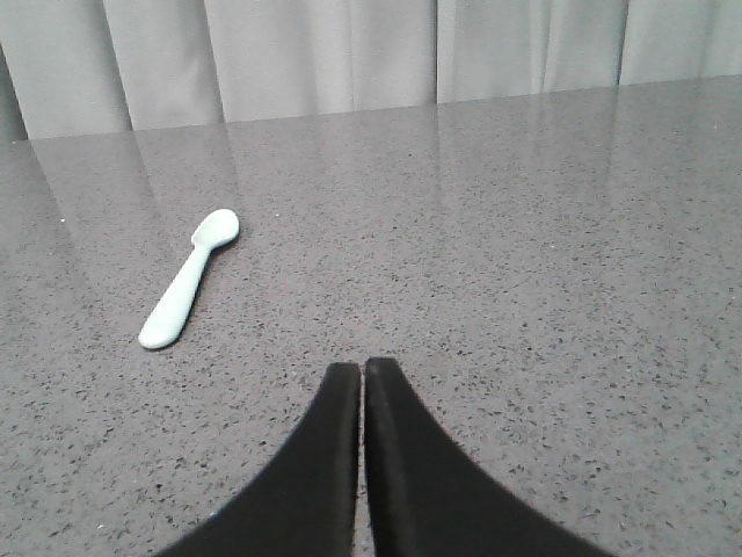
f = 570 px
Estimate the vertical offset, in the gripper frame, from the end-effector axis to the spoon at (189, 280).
Down 75 millimetres.
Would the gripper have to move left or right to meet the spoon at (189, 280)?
Left.
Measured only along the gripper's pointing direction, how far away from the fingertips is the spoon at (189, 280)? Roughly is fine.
228 millimetres.
